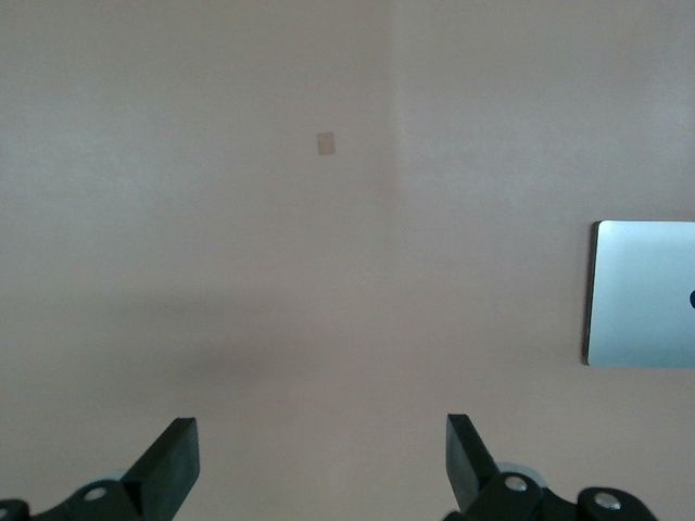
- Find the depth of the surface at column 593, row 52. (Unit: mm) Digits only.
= 563
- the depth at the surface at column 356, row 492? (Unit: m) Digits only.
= 0.63
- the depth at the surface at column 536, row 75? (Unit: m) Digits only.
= 0.57
